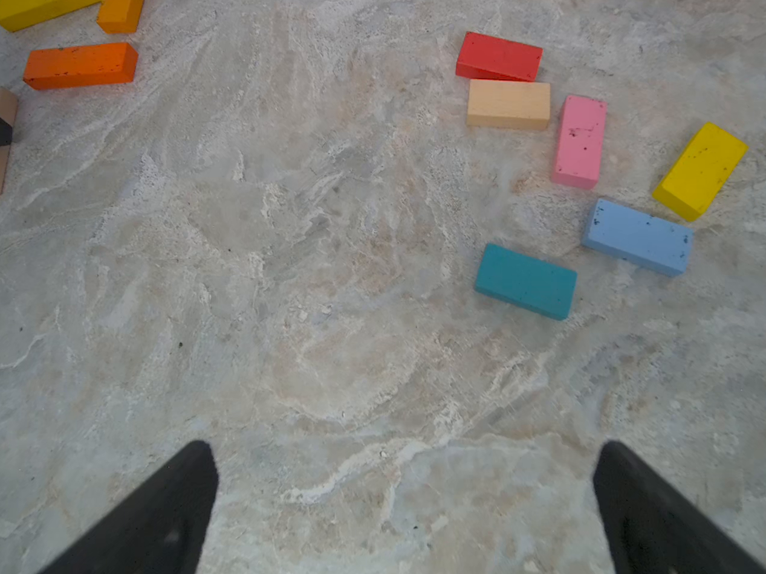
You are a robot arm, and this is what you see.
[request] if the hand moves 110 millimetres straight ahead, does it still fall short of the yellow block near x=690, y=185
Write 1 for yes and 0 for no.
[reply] 1
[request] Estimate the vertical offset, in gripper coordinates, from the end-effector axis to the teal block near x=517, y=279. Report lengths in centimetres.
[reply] Down by 5.5 centimetres
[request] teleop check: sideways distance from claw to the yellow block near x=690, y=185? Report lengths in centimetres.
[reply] Right by 18.7 centimetres
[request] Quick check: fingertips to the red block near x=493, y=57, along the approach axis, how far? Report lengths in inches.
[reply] 10.9 inches
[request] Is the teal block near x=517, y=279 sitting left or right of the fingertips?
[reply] Right
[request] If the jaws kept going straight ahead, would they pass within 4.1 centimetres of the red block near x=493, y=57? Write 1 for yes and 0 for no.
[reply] 0
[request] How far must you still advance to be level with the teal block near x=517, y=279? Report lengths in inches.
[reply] 6.3 inches
